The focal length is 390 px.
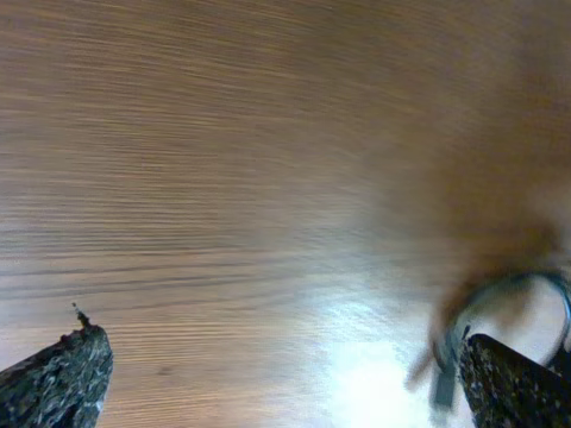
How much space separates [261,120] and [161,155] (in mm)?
45

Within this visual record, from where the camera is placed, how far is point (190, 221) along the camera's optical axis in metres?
0.178

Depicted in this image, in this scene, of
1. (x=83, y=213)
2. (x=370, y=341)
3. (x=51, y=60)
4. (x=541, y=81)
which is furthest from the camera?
(x=370, y=341)

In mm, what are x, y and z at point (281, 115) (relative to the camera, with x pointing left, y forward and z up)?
(2, 170, 43)

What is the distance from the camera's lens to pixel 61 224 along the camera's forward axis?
0.540 ft

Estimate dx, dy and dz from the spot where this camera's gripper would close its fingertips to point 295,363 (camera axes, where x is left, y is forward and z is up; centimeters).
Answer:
(-0.5, 12.8, -5.3)

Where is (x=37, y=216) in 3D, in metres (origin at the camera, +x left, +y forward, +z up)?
(0.103, 0.161, -0.001)

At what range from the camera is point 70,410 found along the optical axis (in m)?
0.081

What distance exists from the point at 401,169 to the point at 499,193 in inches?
2.60

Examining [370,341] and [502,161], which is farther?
[370,341]

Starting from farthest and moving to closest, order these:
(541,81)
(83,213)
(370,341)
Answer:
(370,341) → (541,81) → (83,213)

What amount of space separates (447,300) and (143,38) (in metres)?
0.214

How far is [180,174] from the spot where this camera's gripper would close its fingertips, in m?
0.101

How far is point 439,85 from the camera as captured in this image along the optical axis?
18.2 centimetres

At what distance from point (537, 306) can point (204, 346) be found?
8.70 inches

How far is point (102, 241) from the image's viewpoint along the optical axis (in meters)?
0.172

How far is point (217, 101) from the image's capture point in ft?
0.529

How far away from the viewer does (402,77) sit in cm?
17.6

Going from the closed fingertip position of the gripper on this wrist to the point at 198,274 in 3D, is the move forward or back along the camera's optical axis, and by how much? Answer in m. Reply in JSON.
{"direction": "forward", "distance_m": 0.093}

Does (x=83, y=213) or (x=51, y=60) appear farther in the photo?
(x=83, y=213)

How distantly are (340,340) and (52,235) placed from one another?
159 millimetres

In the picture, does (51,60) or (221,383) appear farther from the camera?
(221,383)

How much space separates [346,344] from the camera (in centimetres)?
22.8

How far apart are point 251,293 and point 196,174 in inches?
2.69

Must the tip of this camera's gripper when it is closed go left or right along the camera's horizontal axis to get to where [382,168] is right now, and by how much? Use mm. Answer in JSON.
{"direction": "right", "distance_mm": 47}

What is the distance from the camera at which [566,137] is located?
0.211m

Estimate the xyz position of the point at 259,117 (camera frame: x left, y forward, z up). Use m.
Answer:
(0.011, 0.168, 0.042)
